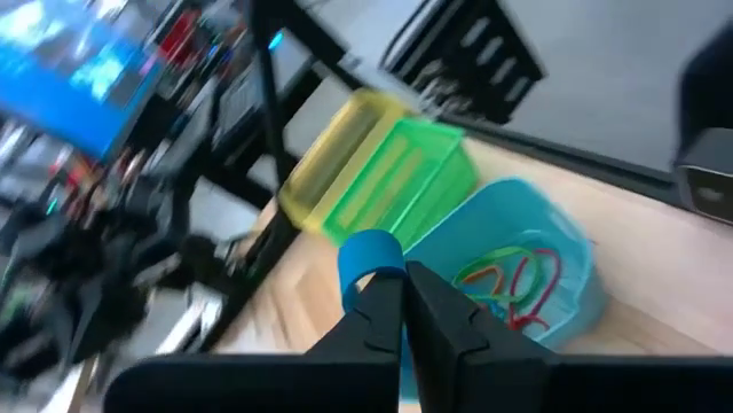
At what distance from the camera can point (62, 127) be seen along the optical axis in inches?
28.41

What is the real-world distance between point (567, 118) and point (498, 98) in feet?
3.036

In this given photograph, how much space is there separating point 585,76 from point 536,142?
1.334 meters

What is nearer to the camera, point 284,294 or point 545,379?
point 545,379

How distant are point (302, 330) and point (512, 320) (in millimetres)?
258

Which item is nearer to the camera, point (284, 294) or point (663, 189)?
point (663, 189)

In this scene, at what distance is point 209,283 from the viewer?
1.791ft

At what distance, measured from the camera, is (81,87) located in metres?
0.845

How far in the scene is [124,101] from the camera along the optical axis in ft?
3.030

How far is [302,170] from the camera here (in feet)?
1.711

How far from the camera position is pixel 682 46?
1183 mm

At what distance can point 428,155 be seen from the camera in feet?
1.360

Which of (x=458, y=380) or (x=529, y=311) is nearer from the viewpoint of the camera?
(x=458, y=380)

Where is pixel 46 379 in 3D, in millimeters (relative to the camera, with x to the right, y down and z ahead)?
(-309, 161, 351)

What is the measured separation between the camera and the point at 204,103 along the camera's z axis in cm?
104.3

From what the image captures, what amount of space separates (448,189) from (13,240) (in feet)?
1.381

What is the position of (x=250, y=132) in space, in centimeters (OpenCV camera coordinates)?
(-26.7, -17.3, 82.8)

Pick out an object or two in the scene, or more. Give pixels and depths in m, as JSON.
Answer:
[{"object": "teal tray", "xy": [521, 281], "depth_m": 0.268}]
